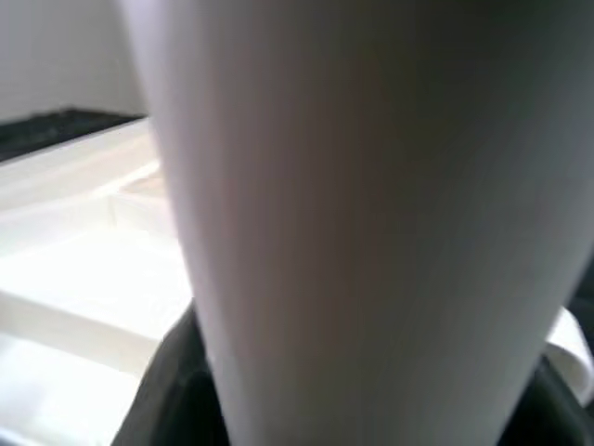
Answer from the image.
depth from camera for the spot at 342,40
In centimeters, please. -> 4.1cm
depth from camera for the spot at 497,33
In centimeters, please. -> 3.9cm
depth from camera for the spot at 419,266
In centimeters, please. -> 5.0cm
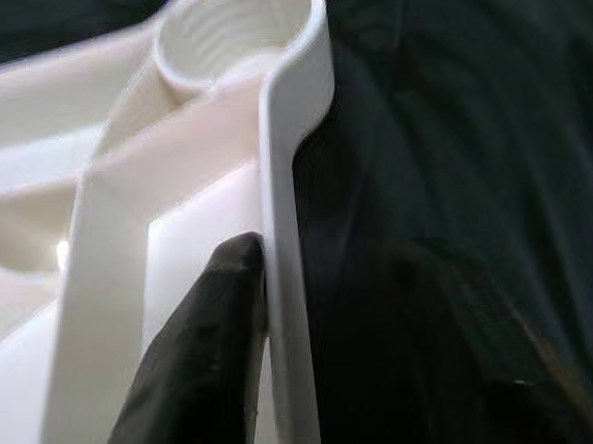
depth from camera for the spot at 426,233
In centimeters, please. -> 12.2cm
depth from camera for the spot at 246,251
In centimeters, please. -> 8.3cm
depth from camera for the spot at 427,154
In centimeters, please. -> 13.5cm
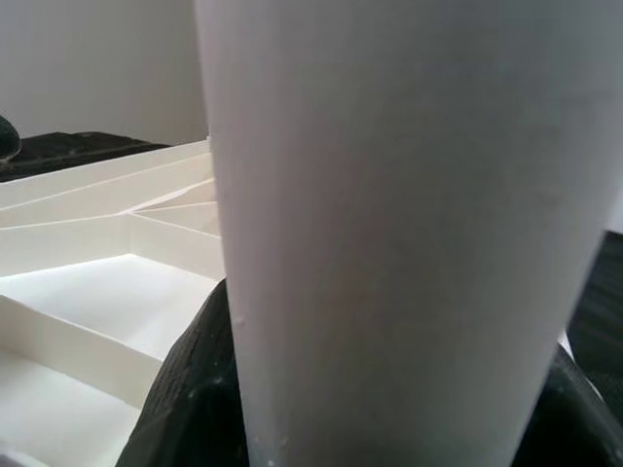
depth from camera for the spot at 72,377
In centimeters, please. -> 17.3cm
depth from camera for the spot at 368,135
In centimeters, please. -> 4.3cm
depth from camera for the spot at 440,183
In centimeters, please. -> 4.4cm
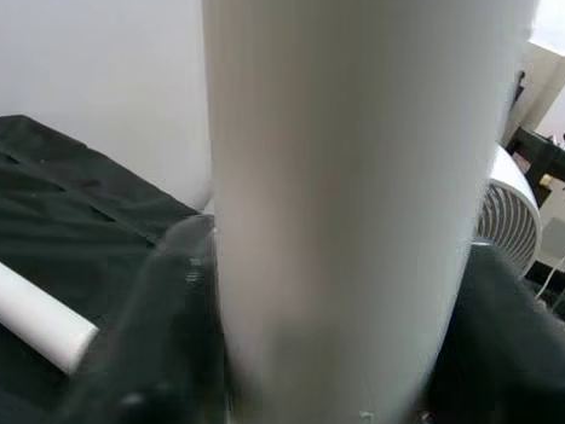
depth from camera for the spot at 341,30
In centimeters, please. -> 4.9cm
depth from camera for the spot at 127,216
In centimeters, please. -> 53.2cm
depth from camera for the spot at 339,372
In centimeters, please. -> 6.0cm
